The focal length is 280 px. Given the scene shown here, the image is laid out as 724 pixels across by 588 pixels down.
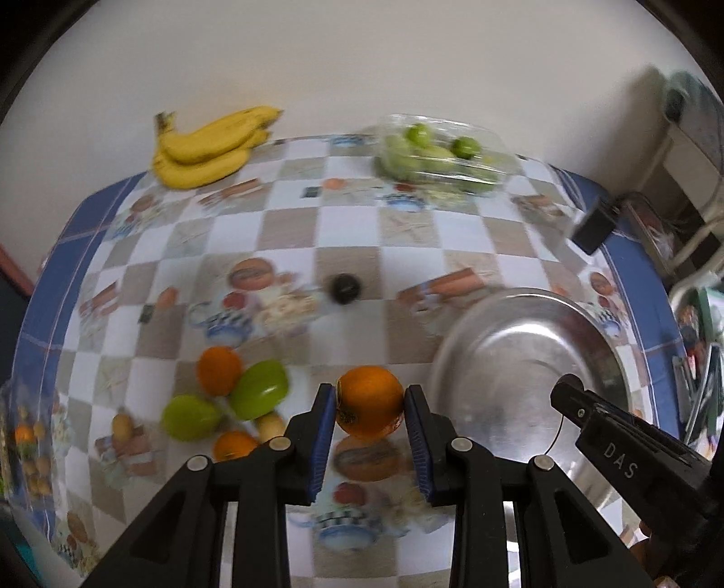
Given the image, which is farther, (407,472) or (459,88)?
(459,88)

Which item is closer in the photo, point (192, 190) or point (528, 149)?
point (192, 190)

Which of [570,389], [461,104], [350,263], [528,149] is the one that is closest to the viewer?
[570,389]

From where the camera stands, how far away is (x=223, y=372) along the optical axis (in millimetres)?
189

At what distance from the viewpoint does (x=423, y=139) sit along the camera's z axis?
13.16 inches

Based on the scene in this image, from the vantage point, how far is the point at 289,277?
261mm

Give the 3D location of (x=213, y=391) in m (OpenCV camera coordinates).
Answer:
(-0.120, 0.057, 0.189)

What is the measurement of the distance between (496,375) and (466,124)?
375mm

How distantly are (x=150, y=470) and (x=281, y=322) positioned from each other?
0.198m

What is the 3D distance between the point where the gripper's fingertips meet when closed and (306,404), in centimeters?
10.1

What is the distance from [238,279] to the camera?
259 mm

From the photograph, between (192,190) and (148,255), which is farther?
(192,190)

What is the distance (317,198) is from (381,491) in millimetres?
312

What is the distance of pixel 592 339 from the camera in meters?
0.221

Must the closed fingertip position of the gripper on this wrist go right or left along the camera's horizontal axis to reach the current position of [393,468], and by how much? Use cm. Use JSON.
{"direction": "right", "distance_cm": 2.1}

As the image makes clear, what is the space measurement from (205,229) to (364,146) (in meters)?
0.263

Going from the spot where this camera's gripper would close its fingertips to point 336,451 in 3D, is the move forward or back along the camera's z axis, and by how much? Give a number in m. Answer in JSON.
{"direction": "forward", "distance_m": 0.066}

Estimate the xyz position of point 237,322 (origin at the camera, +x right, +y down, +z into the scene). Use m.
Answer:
(-0.120, 0.004, 0.239)

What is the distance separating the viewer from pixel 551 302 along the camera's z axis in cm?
22.8

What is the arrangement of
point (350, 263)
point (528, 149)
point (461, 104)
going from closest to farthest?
point (350, 263) < point (461, 104) < point (528, 149)

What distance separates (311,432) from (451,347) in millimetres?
148

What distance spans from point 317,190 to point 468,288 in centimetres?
21.5

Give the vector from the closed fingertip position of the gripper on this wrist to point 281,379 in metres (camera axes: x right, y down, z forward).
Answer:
(-0.062, 0.009, 0.062)

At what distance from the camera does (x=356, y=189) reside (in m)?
0.319

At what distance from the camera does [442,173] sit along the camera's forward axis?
305 millimetres

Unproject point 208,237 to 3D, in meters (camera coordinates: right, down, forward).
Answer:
(-0.188, -0.096, 0.282)

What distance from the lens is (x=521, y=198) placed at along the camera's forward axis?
33.9 centimetres
